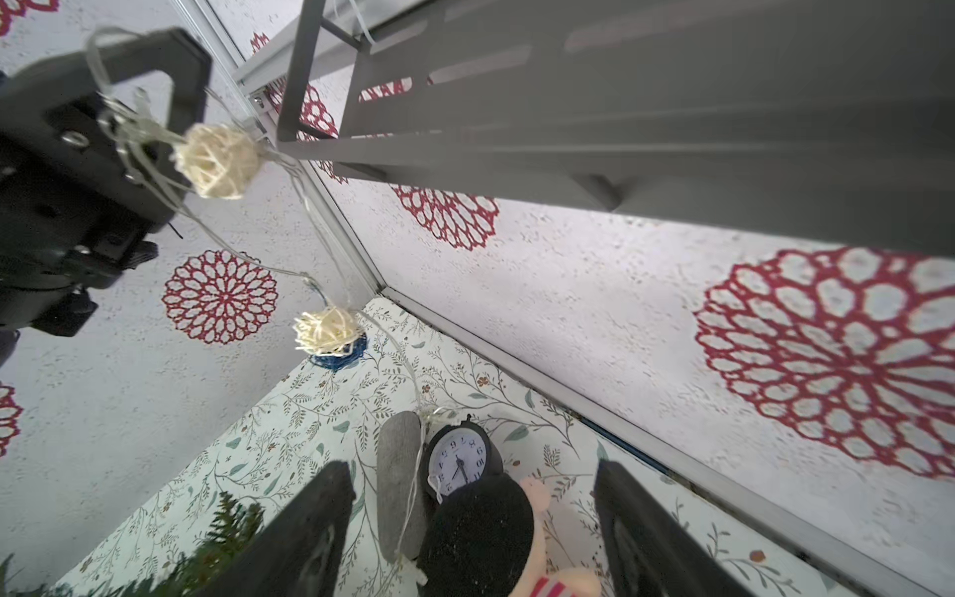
How much should the claw move across and up or down to aim at the plush doll, in inches?
=> Right 0.2 inches, then down 7.8 inches
Find the left/right offset of the small dark clock relative to the tips of the gripper. In inches, please.
=> Left 0.6 inches
How far ahead of your fingertips is the plush doll, counting only the way the gripper faces, in inches?
=> 3.3 inches
how far forward must the claw go to be level with the small dark clock
In inches, please.
=> 8.2 inches
